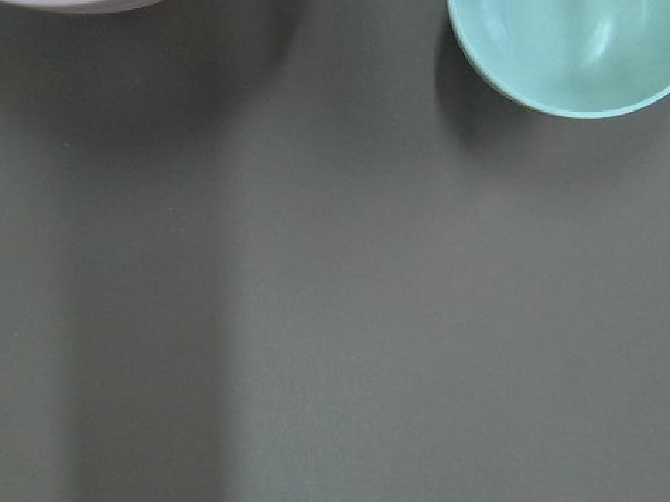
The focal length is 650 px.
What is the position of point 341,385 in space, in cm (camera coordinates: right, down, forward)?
(0.4, 7.6, 37.4)

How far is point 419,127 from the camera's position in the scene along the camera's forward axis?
14.35 inches

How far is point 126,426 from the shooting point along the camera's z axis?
375mm

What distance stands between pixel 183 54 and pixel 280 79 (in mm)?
56

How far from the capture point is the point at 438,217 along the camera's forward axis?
0.368 metres

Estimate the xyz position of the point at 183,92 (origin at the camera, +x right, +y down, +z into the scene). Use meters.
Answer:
(-0.085, -0.088, 0.362)

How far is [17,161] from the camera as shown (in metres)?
0.363

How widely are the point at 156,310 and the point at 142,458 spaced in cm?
8.4

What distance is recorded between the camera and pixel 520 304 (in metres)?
0.372

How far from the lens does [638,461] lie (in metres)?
0.378

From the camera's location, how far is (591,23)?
0.355 meters

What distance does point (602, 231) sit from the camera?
1.212 feet

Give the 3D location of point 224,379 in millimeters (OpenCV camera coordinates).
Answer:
(-62, 72, 373)

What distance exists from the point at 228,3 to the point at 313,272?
158 millimetres

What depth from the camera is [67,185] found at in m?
0.365

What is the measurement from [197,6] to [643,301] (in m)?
0.302

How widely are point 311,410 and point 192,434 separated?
0.068m

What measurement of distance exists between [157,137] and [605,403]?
295 millimetres
